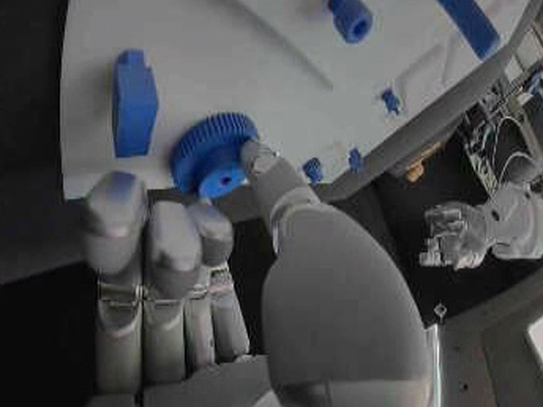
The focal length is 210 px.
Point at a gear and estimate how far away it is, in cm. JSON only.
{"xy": [212, 152], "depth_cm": 11.7}
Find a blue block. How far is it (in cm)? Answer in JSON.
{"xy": [134, 101], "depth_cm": 5.1}
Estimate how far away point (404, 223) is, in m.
2.391
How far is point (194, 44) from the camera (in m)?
0.069
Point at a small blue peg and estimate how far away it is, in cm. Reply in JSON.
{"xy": [349, 16], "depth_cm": 5.4}
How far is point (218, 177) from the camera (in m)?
0.124
